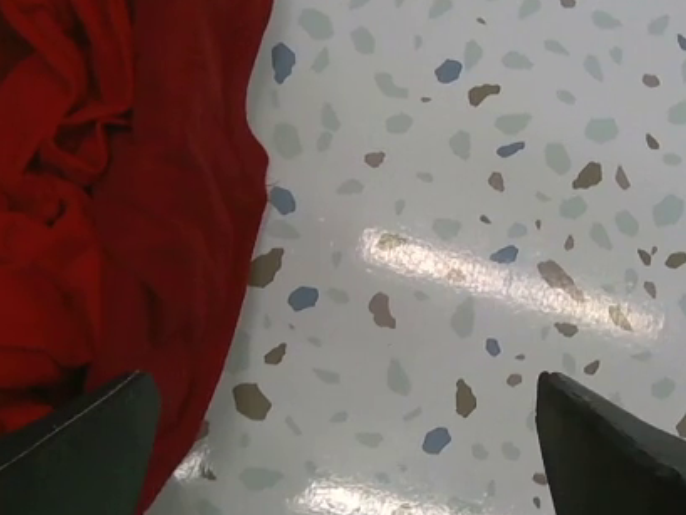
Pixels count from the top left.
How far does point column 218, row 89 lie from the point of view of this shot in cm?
approximately 28.3 centimeters

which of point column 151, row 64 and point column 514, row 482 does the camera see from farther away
point column 514, row 482

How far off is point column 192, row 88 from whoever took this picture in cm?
approximately 26.2 centimeters

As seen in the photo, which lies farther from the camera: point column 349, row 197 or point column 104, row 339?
point column 349, row 197

